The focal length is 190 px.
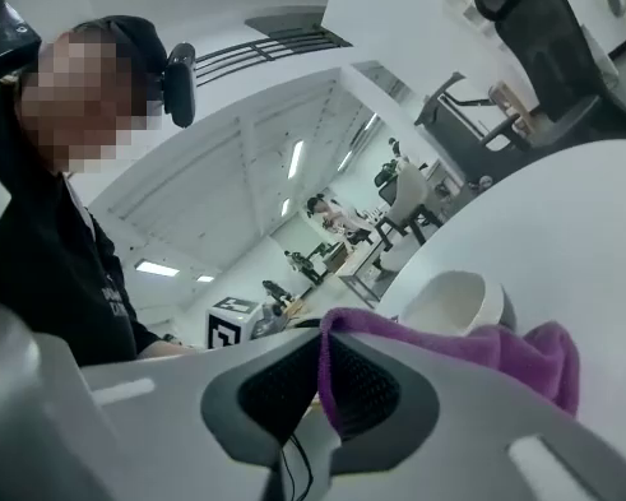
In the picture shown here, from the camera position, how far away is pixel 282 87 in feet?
5.922

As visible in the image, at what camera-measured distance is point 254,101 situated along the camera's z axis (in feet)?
5.671

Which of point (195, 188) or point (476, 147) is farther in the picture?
point (195, 188)

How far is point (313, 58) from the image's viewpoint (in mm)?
1960

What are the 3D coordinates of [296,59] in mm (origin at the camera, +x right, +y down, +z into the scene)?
(-266, -2516, 1876)

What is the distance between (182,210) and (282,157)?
223.4 cm

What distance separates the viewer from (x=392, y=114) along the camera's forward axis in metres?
2.133

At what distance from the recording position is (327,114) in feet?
11.489

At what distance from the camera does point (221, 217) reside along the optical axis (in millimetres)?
3879

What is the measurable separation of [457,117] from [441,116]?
0.152 meters

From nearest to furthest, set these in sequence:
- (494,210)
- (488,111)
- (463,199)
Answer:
(494,210) → (488,111) → (463,199)

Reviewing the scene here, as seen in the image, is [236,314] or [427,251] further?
[427,251]

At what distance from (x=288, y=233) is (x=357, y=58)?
451.9 centimetres

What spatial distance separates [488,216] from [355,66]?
342.8 centimetres

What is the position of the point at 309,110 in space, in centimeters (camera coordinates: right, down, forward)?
(-10.2, -255.4, 302.5)

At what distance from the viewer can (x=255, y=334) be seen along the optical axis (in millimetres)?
238

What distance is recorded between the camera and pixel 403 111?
202.4cm

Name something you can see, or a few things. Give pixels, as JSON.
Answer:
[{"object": "mug", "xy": [457, 295]}, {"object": "cloth", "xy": [481, 349]}]
